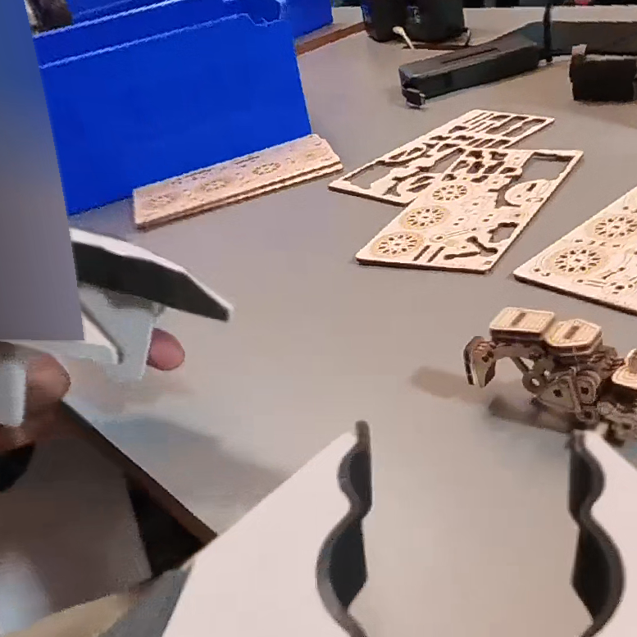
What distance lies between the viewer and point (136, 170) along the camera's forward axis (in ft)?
2.15

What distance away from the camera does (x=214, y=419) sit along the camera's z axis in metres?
0.33

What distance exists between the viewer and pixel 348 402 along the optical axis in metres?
0.31

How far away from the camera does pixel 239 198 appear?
1.906 ft

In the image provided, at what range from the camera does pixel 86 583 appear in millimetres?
597

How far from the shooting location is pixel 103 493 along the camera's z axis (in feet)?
1.97
